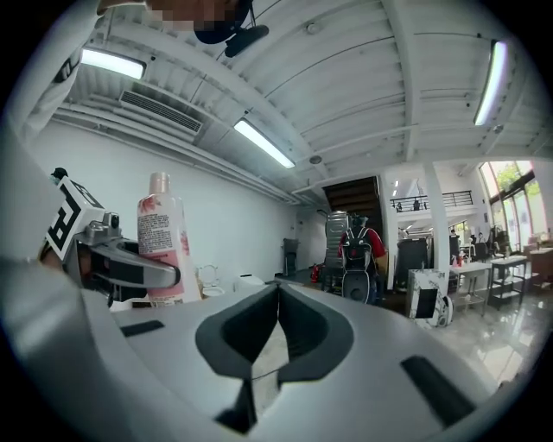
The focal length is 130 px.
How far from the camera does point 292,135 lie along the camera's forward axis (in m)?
1.822

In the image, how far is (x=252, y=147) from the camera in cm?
231.0

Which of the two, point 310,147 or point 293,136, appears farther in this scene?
point 310,147

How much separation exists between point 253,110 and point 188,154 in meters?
1.307

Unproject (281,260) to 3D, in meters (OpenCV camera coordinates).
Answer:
(0.082, 1.229, 4.129)

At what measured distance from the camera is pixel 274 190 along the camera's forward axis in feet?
10.936

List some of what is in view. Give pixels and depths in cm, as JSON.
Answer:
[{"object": "bottle", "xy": [163, 249], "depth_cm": 12.0}]

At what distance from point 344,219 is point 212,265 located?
2.983m

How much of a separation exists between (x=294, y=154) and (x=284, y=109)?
1.048 m

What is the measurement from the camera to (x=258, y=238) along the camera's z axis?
11.387ft

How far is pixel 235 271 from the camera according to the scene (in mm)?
2831

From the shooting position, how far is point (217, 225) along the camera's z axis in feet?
8.528

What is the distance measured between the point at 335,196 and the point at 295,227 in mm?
1965

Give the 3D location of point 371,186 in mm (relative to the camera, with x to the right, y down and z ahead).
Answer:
(2397, -950, 2902)

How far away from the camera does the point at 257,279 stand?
268.3cm

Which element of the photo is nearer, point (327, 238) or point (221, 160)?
point (221, 160)

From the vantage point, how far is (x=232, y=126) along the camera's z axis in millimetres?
1794

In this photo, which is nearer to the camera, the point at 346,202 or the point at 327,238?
the point at 327,238
